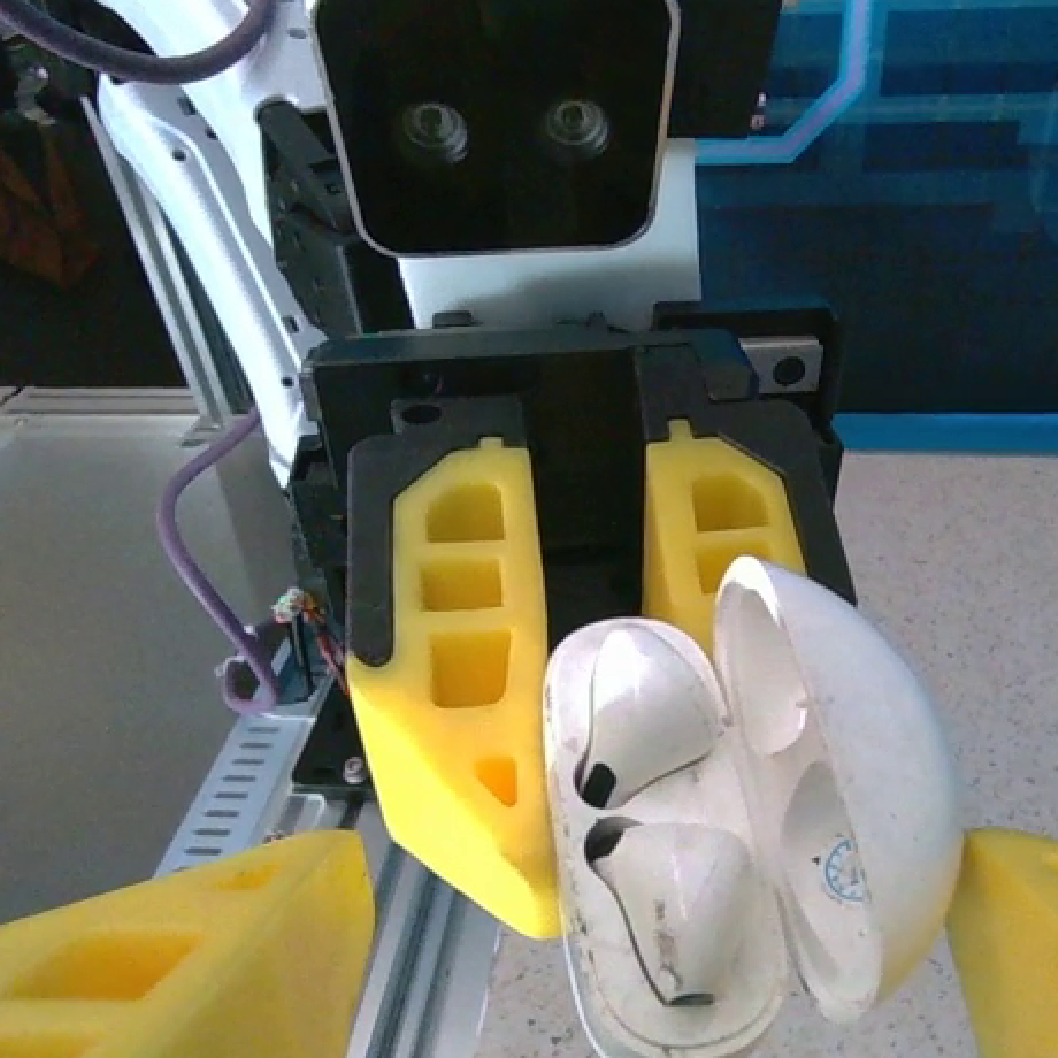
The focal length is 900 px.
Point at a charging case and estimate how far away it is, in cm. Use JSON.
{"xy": [819, 762], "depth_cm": 8.6}
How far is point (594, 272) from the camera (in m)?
0.159
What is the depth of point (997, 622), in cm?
54.9
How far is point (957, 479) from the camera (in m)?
0.671
